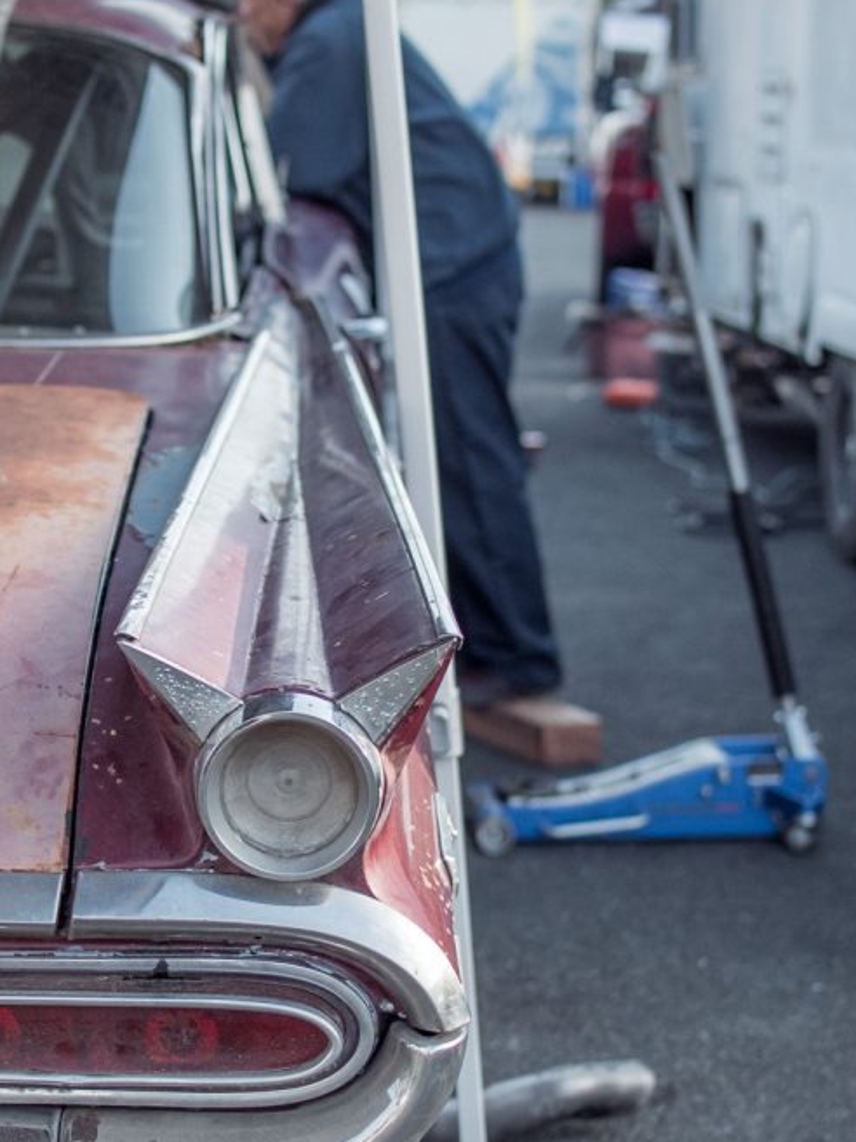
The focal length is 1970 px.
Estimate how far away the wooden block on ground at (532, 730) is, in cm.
523.4
